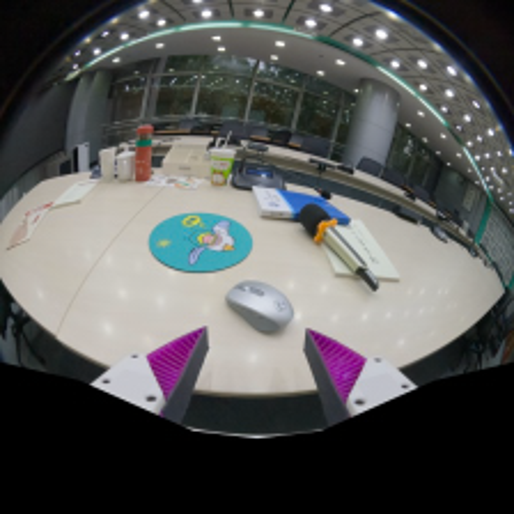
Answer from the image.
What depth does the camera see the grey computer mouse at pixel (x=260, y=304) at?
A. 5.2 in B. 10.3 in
B
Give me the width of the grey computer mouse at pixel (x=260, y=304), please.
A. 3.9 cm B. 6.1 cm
B
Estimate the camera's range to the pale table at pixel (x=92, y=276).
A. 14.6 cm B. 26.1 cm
B
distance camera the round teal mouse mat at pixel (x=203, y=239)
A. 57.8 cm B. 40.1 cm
B
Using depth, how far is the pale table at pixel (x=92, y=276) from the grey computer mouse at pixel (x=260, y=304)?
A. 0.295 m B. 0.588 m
A
